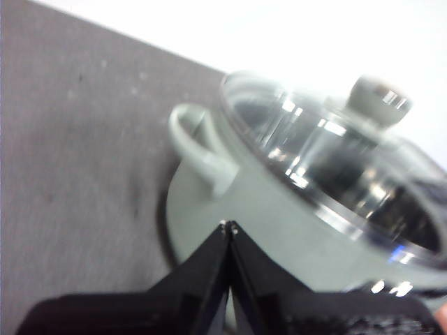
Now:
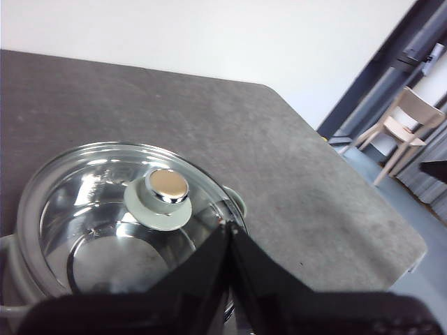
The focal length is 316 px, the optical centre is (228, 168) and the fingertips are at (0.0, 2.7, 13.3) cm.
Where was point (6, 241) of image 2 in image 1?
[202, 115]
